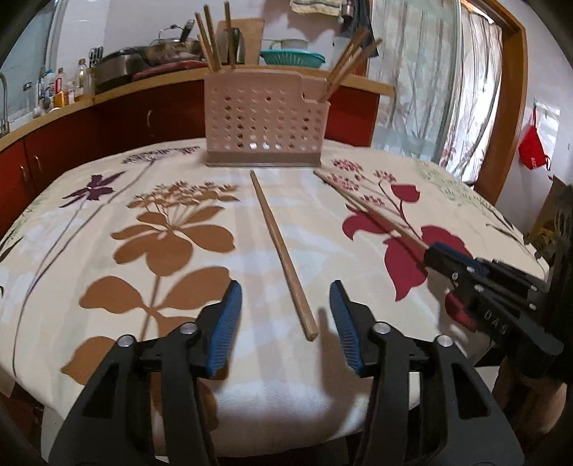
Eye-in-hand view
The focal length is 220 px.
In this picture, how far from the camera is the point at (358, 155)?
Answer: The point at (358, 155) sits about 436 millimeters away.
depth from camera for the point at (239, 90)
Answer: Depth: 251 millimeters.
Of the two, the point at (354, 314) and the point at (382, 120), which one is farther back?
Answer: The point at (382, 120) is farther.
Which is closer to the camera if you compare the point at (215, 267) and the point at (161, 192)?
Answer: The point at (215, 267), it seems.
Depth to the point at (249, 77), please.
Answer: Its depth is about 239 millimeters.
